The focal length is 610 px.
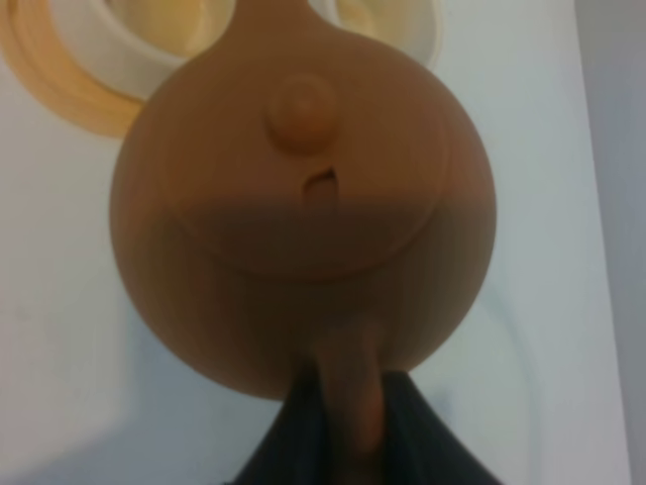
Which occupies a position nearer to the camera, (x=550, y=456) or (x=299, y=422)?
(x=299, y=422)

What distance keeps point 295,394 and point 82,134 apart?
128 mm

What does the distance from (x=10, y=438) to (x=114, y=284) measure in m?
0.05

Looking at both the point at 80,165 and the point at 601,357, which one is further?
the point at 601,357

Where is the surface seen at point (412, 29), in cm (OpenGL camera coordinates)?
(3.3, 8.0, -23.3)

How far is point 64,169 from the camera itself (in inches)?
7.45

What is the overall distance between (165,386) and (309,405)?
118 millimetres

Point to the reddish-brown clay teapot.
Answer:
(303,202)

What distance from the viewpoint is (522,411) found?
319mm

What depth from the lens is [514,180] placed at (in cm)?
32.6

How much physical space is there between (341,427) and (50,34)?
148mm

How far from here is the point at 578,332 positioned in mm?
352

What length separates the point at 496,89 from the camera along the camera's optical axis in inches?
12.63

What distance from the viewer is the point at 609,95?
39.2 centimetres

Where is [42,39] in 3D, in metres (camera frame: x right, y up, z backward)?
(-0.082, 0.059, -0.180)

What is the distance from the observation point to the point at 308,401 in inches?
3.99

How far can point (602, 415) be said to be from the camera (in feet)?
1.19
